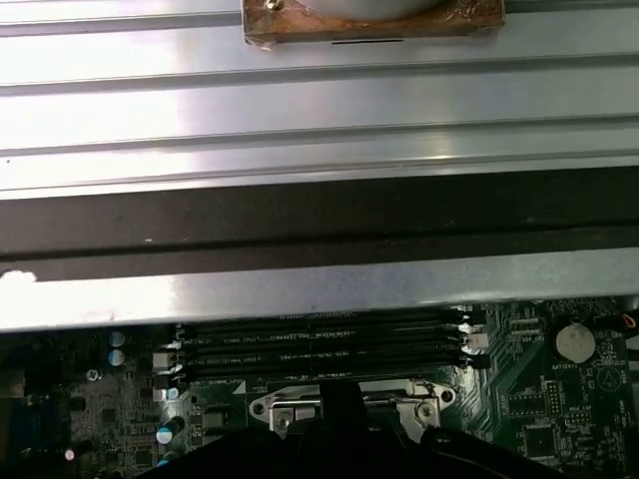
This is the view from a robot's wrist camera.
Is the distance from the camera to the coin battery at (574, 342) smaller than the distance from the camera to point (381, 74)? yes
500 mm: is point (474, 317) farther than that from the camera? no
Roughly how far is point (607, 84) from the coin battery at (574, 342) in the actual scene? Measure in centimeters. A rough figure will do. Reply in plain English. The real-world distance between point (607, 84) and the coin battery at (574, 342) is approximately 17 cm.
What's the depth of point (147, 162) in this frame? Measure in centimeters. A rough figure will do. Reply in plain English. Point (147, 162) sits 23 cm from the camera.
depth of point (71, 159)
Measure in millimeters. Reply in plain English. Point (71, 159) has a depth from the camera of 234 mm.
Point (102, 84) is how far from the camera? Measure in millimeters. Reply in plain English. Measured from the camera, point (102, 84) is 237 mm away.
